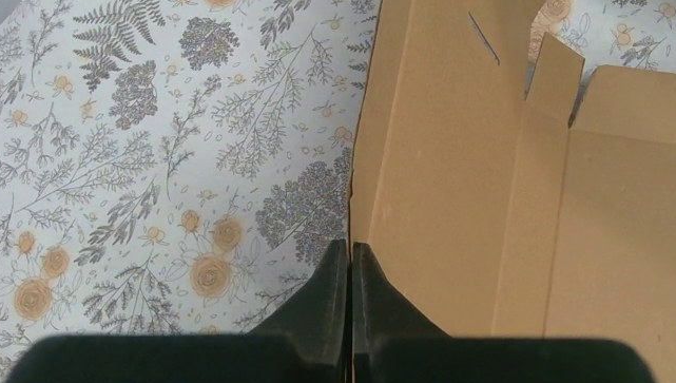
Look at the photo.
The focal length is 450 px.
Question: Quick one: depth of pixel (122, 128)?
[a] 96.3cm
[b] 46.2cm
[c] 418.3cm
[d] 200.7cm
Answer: [b] 46.2cm

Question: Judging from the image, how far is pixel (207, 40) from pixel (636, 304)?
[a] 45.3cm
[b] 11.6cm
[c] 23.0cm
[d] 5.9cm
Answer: [a] 45.3cm

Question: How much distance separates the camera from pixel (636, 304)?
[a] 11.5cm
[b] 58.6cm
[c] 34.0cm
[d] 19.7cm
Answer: [c] 34.0cm

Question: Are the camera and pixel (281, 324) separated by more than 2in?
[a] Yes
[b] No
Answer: [a] Yes

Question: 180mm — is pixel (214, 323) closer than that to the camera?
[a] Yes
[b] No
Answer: [b] No

